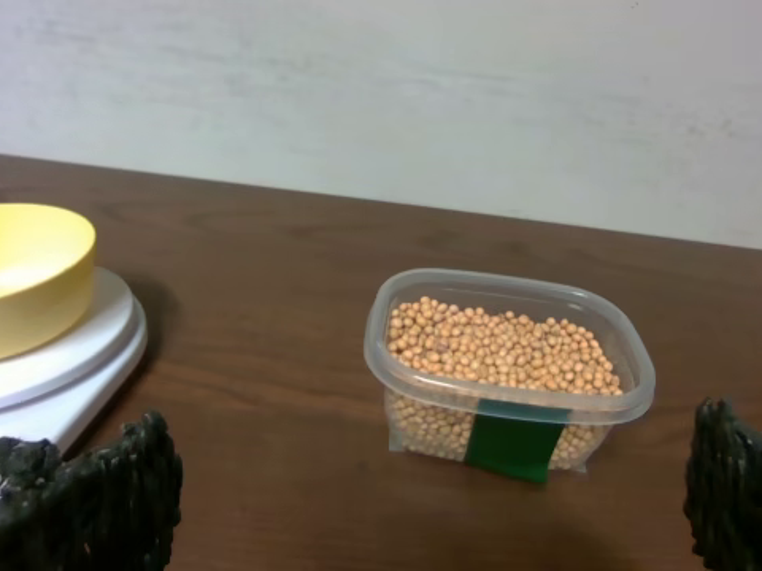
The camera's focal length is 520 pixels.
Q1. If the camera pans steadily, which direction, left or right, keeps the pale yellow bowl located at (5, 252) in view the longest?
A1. left

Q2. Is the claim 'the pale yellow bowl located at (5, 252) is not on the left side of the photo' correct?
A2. no

